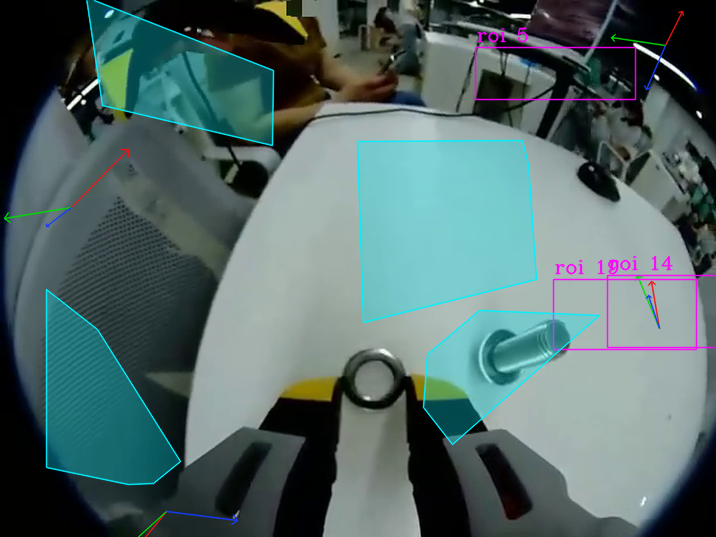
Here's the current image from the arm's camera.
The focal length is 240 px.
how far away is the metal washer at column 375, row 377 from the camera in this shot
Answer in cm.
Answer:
13.7 cm
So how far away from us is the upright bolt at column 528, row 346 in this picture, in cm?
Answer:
9.1 cm
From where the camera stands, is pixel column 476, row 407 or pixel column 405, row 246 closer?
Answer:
Pixel column 476, row 407
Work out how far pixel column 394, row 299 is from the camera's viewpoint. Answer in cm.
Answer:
16.1 cm
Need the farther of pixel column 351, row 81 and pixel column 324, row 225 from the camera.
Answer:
Pixel column 351, row 81
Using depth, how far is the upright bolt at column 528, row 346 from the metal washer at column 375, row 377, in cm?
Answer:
9.0 cm
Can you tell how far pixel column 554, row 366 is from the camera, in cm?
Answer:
12.8 cm
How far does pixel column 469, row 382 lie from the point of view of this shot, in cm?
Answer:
13.2 cm
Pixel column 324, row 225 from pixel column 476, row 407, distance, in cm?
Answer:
17.8 cm
